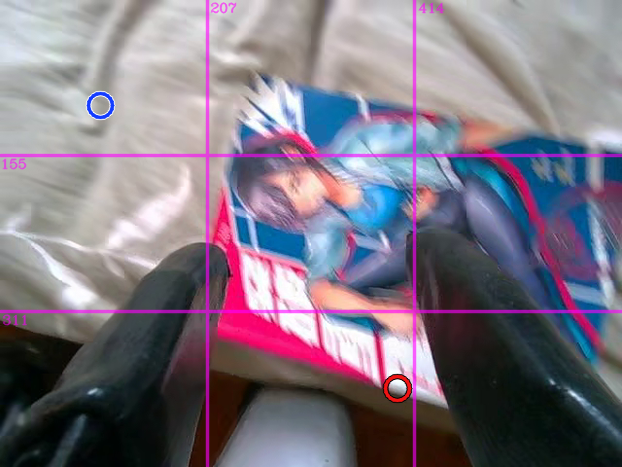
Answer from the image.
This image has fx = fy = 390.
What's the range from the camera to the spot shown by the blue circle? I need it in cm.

Looks like 24.6 cm.

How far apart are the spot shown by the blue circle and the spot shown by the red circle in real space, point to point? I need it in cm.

Close to 25.0 cm.

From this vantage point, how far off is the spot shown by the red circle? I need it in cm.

Its depth is about 21.3 cm.

